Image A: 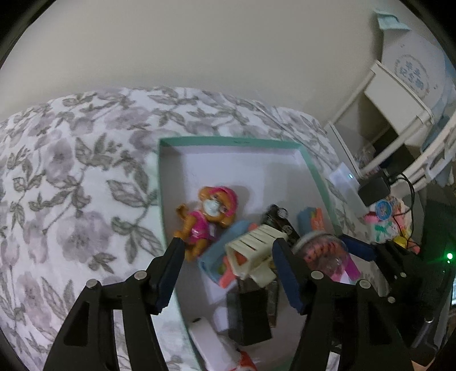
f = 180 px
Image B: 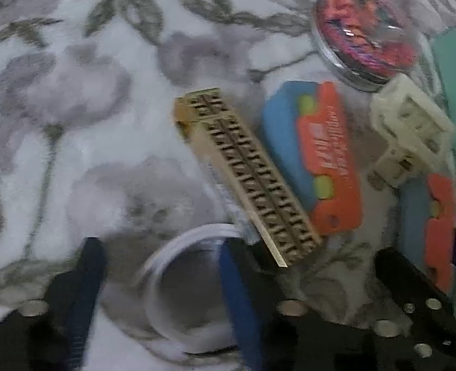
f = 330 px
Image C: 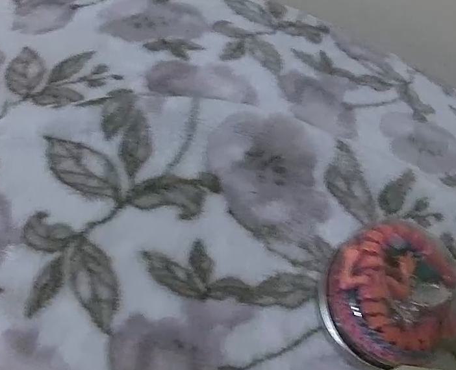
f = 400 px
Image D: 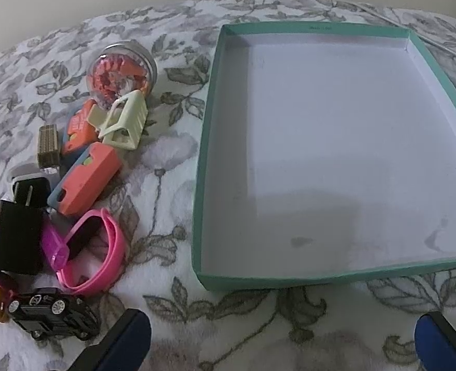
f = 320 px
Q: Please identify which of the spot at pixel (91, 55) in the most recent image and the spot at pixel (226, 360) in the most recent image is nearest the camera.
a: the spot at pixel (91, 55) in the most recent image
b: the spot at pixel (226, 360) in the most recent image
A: b: the spot at pixel (226, 360) in the most recent image
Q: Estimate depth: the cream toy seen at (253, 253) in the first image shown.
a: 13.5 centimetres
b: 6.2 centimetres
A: a: 13.5 centimetres
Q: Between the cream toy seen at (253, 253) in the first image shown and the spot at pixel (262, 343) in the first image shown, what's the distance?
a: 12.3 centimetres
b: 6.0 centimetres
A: a: 12.3 centimetres
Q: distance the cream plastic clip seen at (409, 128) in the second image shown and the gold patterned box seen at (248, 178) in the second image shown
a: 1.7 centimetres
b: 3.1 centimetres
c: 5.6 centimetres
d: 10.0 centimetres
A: d: 10.0 centimetres
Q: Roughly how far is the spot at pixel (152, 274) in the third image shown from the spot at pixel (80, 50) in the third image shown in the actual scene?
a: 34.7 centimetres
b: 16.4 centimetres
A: b: 16.4 centimetres
